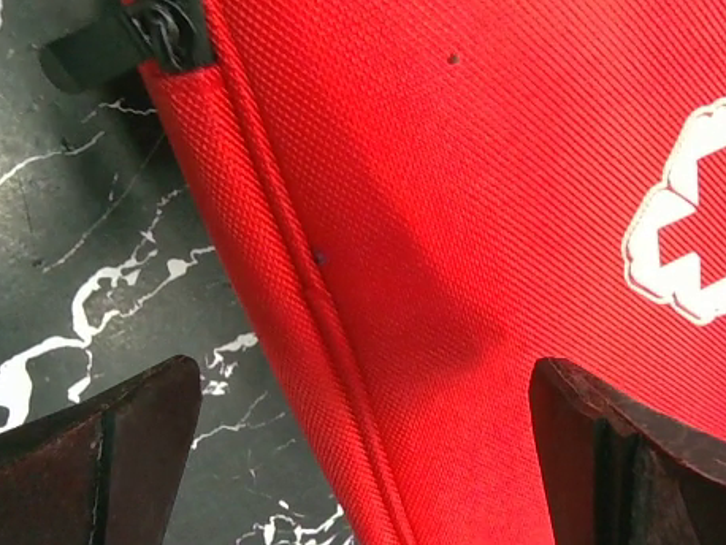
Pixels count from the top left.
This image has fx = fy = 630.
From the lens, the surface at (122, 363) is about 23.3cm away.
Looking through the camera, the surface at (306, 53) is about 12.4cm away.
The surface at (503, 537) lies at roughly 19.8cm from the camera.
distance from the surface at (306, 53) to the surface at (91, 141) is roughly 11.0cm
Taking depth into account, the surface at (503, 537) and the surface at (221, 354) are 12.4cm apart.
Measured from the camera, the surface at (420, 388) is 16.3cm away.
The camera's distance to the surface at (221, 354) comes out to 24.5cm.
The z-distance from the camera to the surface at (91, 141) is 20.3cm.
